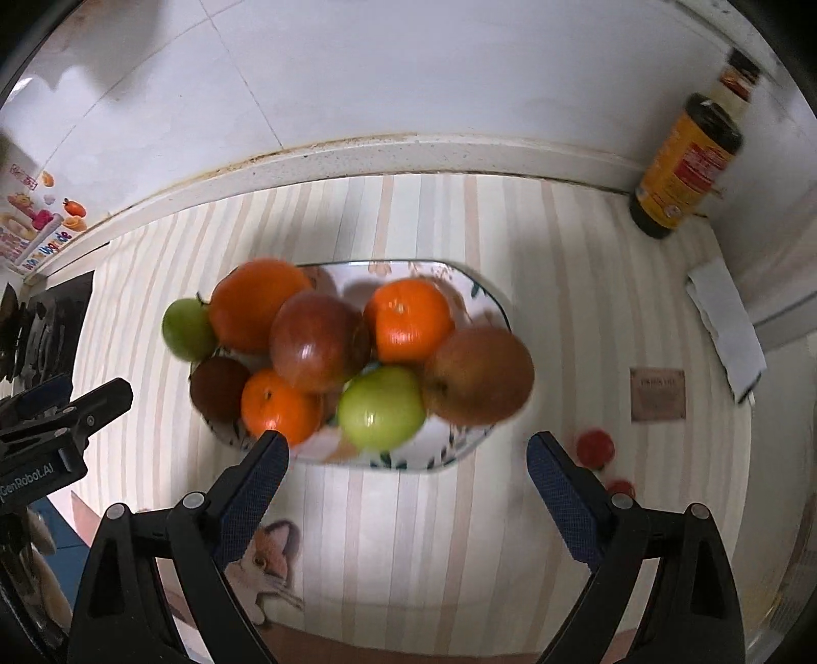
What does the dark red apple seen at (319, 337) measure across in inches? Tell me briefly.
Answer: Best guess: 2.4 inches.
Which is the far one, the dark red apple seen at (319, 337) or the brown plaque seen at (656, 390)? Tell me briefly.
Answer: The brown plaque, I'd say.
